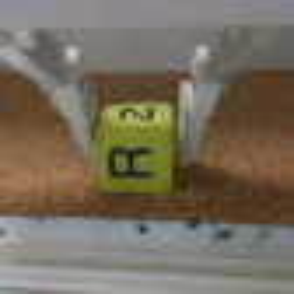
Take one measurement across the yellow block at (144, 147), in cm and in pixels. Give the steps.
Real size ≈ 3.5 cm
Endpoints: (96, 147), (173, 147)
Apparent size = 173 − 96 = 77 px
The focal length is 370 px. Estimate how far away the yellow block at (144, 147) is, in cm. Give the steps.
Distance from the camera = focal length × real size / apparent size = 370 × 3.5 / 77 = 16.8 cm
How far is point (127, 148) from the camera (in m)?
0.17
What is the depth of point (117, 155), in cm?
16.9
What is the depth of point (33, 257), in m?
0.15
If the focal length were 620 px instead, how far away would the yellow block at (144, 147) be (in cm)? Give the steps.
Distance from the camera = focal length × real size / apparent size = 620 × 3.5 / 77 = 28.2 cm
